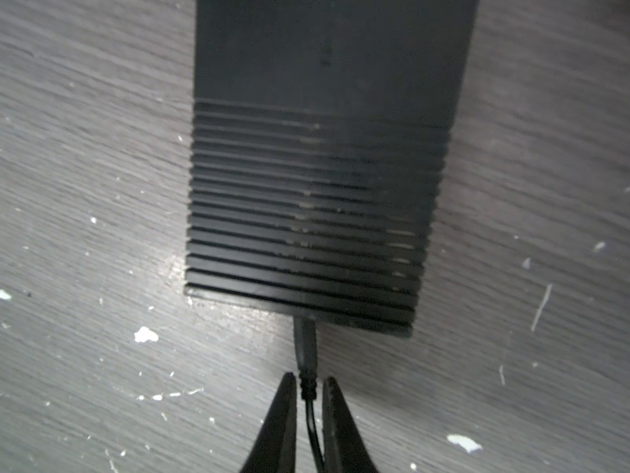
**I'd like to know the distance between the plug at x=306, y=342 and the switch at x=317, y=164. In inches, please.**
They're about 2.4in apart.

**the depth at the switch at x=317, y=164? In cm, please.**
About 6.8cm.

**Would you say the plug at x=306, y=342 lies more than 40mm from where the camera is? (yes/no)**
Yes.

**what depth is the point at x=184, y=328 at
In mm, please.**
The camera is 111mm from the point at x=184, y=328.

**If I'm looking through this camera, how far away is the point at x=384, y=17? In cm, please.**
Estimated at 6.1cm.

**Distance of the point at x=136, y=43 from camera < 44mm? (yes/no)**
No.

